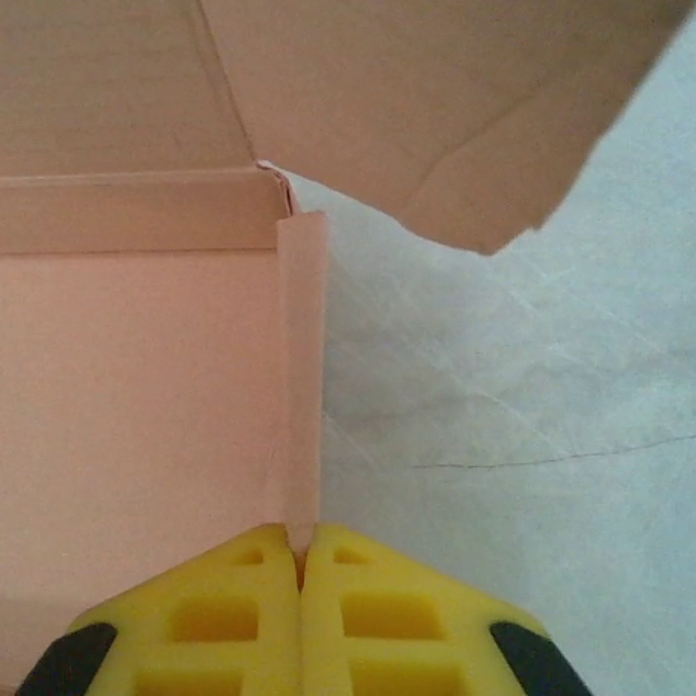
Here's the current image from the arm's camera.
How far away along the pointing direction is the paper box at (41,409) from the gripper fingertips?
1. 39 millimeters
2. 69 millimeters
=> 1. 39 millimeters
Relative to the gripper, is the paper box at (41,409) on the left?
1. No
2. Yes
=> 2. Yes
